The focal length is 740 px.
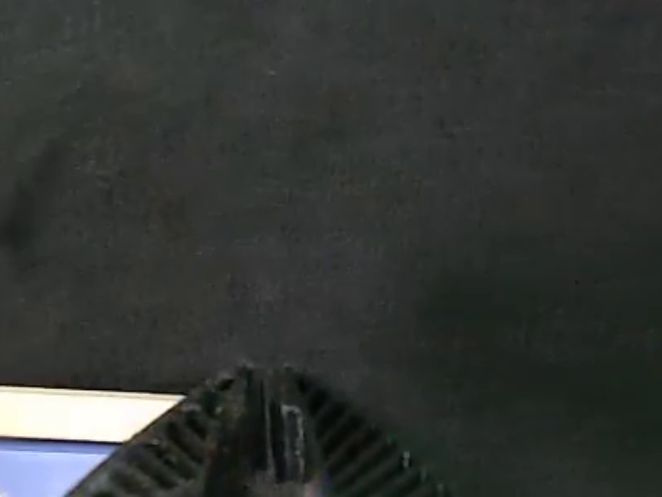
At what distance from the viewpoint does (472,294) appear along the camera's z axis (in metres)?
0.16

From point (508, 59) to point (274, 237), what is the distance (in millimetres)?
65

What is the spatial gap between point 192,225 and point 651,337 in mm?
104

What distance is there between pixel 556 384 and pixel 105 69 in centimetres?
12.4

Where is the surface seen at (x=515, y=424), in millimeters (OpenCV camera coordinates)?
(40, 38, 162)

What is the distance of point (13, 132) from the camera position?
0.575ft

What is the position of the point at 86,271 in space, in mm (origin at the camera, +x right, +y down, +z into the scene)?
(-57, 5, 172)

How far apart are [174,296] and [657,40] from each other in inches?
4.76

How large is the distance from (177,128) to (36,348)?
6.1 cm

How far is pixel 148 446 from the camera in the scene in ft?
0.35

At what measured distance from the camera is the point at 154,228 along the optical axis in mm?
171

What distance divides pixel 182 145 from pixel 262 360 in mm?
52

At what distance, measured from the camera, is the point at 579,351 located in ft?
0.53

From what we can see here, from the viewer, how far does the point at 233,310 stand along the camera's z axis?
169mm

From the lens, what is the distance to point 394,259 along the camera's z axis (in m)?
0.17

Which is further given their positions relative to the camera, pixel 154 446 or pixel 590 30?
pixel 590 30

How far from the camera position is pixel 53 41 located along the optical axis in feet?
0.57

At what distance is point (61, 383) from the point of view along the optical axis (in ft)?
0.56

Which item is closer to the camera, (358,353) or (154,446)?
(154,446)

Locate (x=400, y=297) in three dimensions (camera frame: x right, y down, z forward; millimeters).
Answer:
(15, 11, 165)
